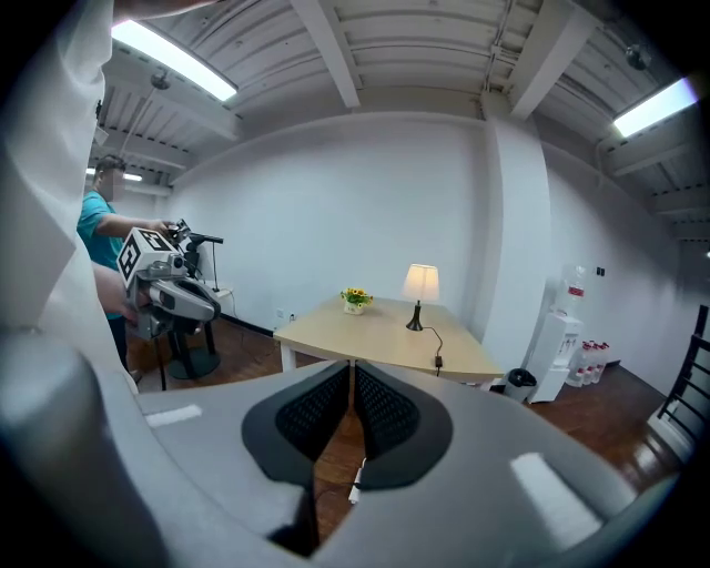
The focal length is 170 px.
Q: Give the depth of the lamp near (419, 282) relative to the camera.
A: About 0.807 m from the camera.
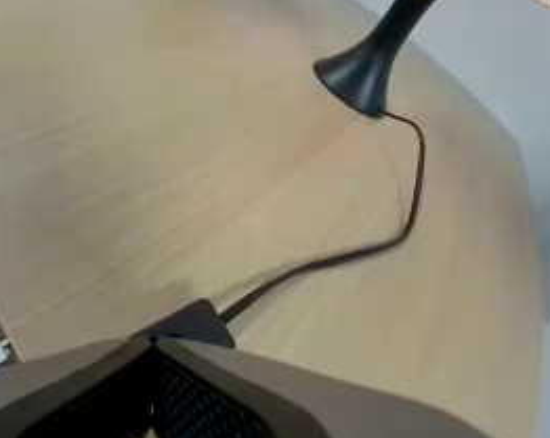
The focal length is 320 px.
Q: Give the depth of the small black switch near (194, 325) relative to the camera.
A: About 0.122 m from the camera.
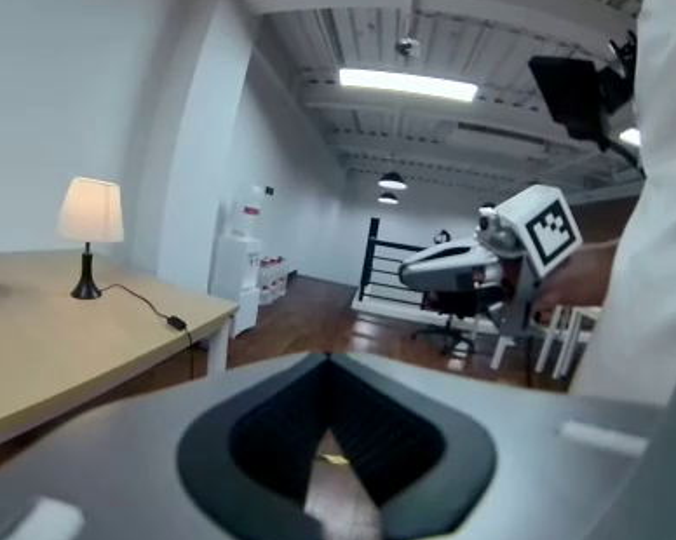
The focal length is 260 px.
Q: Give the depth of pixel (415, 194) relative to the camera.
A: About 4.681 m from the camera.
